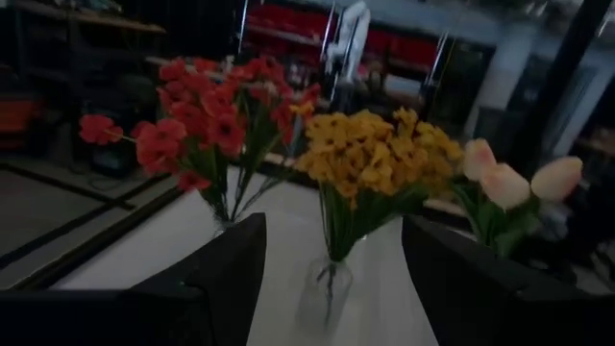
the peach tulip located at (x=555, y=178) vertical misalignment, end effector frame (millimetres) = down: 44
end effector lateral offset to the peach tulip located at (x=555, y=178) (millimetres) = right: 217
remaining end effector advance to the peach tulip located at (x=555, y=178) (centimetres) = 17.1
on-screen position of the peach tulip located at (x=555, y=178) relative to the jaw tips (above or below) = above
